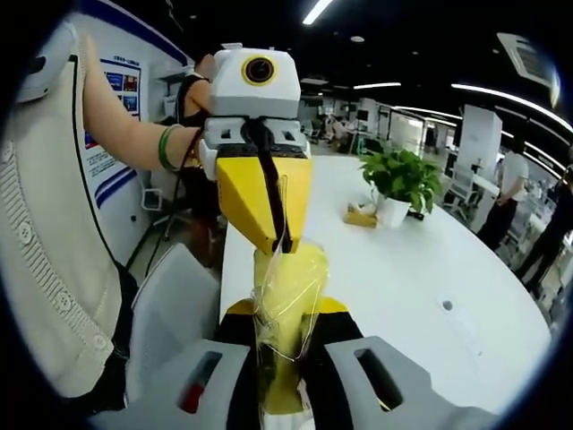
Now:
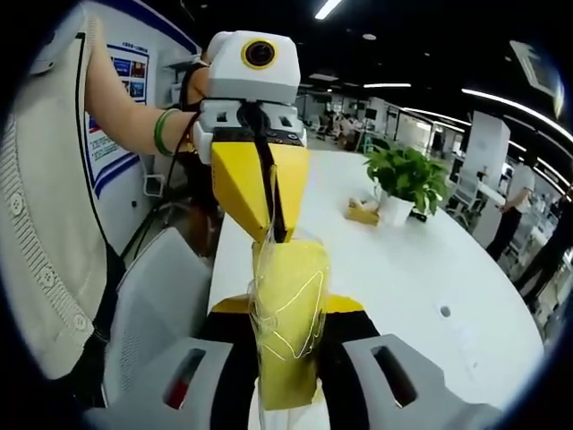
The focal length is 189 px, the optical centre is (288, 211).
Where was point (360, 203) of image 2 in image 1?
[358, 207]
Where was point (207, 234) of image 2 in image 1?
[208, 244]
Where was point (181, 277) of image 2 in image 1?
[191, 290]
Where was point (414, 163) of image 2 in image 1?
[408, 165]
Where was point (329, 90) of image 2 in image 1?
[320, 94]
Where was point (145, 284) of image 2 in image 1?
[158, 299]
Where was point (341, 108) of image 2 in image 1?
[333, 111]
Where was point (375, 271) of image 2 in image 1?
[376, 272]
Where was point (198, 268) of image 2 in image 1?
[207, 280]
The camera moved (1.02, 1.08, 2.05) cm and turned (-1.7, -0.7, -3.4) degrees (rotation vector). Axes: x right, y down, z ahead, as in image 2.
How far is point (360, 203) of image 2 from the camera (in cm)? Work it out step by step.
In image 1: (358, 207)
Lens distortion: small
With the camera's turn undone = (358, 207) rotated by (1.7, 0.7, 3.4) degrees = (361, 206)
Disparity in y = 206 − 203 = 3 px, too small to triangulate
Depth ≈ 69.3 cm
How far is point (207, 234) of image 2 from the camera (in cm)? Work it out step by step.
In image 1: (208, 244)
Lens distortion: too large to triangulate
Depth ≈ 145.9 cm
